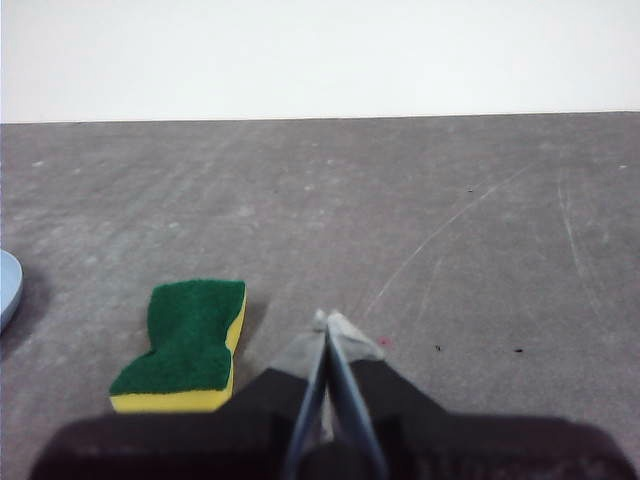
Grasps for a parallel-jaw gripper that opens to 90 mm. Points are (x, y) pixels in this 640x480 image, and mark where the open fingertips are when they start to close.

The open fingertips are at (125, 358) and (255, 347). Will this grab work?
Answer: Yes

